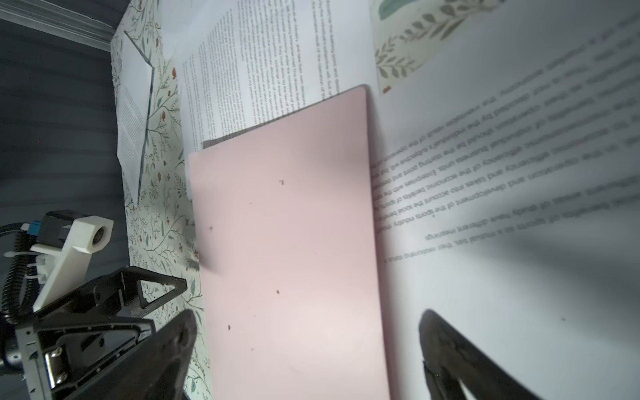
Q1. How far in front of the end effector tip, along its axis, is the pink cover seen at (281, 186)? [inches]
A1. Around 4.5 in to go.

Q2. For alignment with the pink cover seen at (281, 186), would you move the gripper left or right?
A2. Hmm, left.

